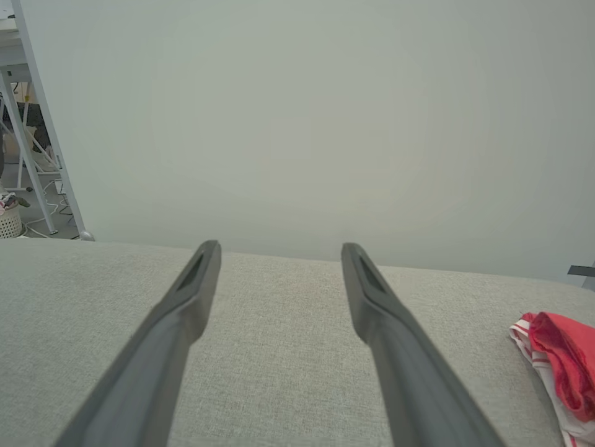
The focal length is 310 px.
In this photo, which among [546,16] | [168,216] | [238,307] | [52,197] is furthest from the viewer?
[52,197]

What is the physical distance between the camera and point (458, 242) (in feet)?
2.046

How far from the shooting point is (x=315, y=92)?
21.95 inches

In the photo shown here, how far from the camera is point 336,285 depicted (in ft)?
1.336

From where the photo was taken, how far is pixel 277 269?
446mm

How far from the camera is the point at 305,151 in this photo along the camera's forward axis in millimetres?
602

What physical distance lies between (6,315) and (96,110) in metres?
0.510

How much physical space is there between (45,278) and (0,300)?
2.21 inches

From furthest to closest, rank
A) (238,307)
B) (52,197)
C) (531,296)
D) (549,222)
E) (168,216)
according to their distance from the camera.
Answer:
1. (52,197)
2. (168,216)
3. (549,222)
4. (531,296)
5. (238,307)

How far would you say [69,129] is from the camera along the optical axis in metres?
0.685

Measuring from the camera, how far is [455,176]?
22.63 inches

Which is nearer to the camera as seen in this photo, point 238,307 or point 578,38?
point 238,307

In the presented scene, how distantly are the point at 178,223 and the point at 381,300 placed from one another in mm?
724

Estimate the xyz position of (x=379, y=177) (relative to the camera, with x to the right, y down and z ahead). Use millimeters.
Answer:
(153, -88, 599)

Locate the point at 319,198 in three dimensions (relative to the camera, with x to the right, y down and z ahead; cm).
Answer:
(4.3, -5.1, 63.6)

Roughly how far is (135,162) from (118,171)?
0.063 meters

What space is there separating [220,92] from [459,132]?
1.452 ft

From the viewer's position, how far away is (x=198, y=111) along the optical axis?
609 millimetres

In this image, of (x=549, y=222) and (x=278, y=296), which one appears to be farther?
(x=549, y=222)

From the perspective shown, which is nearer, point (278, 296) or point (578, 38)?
point (278, 296)

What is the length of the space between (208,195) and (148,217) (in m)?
0.192

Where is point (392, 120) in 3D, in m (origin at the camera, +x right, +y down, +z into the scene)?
(0.166, -0.182, 0.554)

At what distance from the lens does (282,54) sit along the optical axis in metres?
0.542
